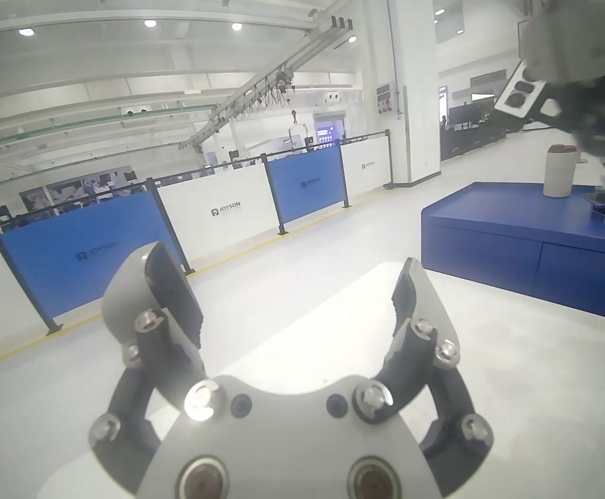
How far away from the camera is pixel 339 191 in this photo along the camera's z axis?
387.2 cm

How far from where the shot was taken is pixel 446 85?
5226 mm

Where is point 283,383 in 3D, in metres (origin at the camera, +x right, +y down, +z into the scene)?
(-0.020, 0.268, 0.445)

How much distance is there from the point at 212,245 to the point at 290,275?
1.319 meters

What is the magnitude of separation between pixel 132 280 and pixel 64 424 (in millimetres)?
2015

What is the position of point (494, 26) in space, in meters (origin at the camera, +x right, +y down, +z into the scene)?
(4.370, -4.860, 4.245)

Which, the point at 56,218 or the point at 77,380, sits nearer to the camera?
the point at 77,380

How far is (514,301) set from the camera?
49.7 centimetres

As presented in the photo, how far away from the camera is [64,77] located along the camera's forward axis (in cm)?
346.5

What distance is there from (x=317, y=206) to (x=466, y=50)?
5370 millimetres

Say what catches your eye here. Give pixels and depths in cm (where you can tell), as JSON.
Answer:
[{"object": "tabletop", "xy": [496, 358], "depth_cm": 38.8}, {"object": "blue cabinet", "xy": [496, 231], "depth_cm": 57.8}, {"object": "white roll", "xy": [560, 173]}]

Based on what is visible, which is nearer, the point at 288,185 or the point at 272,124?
the point at 288,185

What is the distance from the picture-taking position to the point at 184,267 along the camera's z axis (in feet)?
9.407

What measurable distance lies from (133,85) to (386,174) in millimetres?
5336

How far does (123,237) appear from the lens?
241.5 cm

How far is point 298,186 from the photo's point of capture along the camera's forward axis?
136.21 inches

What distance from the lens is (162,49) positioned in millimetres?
4001

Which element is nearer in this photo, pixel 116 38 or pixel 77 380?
pixel 77 380
